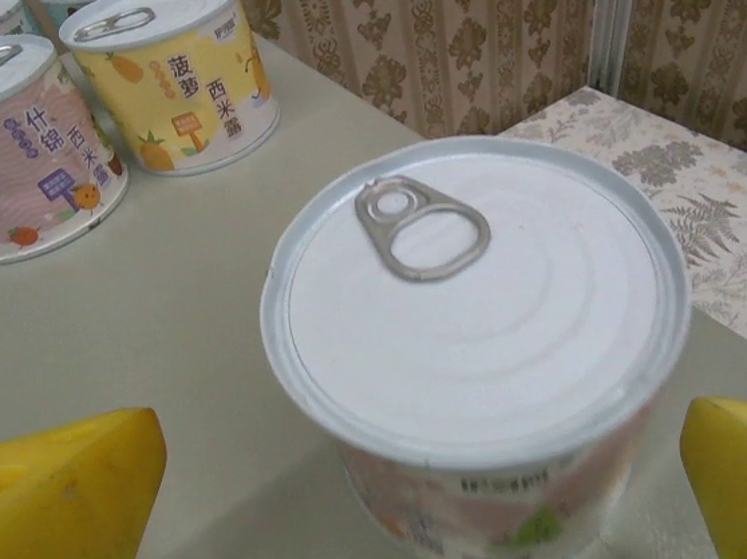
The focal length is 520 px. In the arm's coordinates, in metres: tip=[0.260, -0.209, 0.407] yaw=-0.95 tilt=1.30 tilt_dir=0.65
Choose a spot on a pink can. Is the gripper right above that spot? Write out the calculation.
Pink can: at (474, 320)
Where the gripper would land: (421, 429)
Offset right in the picture ≈ 0.011 m
Offset up in the picture ≈ 0.007 m
Picture right, in the arm's axes = (cos(yaw), sin(yaw)) = (cos(-0.95), sin(-0.95)) = (0.582, -0.813)
Picture up, in the arm's axes = (-sin(yaw), cos(yaw)) = (0.813, 0.582)
Move = offset right · picture right + offset up · picture up = 0.011 · (0.582, -0.813) + 0.007 · (0.813, 0.582) = (0.012, -0.005) m
Target = tip + move = (0.260, -0.209) + (0.012, -0.005) = (0.272, -0.214) m
Length of the move = √(0.012² + (-0.005)²) = 0.013 m
Lined up (within 0.02 m)? 0.013 < 0.02, so yes
